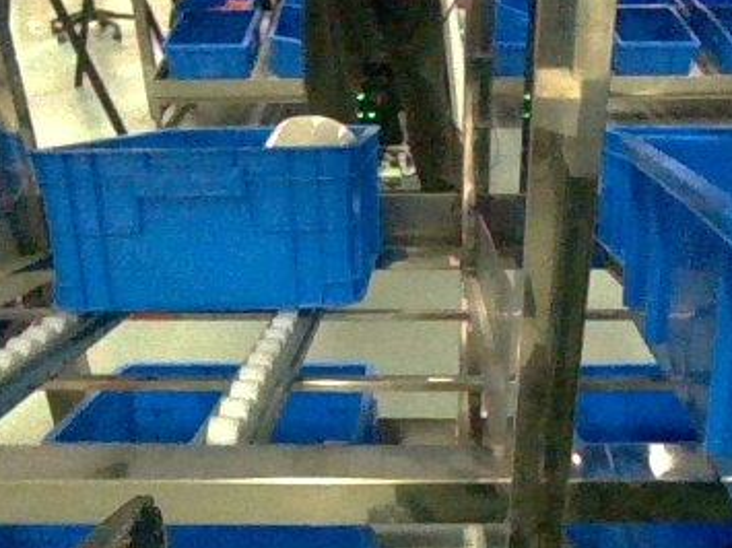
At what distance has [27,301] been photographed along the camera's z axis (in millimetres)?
1242

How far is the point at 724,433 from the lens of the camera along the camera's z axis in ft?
1.586

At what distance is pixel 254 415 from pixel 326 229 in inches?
9.57

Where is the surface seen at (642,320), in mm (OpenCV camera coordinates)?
(238, 40, 705)

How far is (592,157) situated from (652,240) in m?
0.261

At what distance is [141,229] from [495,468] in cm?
45.8

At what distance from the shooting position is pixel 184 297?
0.856 m

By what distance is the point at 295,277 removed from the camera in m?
0.847

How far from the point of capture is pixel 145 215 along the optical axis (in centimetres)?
83.5

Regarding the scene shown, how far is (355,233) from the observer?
86.8 centimetres

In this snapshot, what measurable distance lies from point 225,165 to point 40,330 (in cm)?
23.9

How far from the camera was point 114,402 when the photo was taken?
4.396 feet

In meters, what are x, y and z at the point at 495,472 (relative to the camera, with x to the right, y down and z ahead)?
(0.085, 0.130, 0.534)

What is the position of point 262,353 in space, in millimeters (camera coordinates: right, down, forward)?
(-90, 71, 749)

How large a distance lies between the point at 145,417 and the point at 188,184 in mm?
686

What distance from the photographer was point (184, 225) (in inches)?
32.89

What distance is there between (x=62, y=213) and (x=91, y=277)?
0.218ft

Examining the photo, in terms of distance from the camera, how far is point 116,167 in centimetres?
82.3
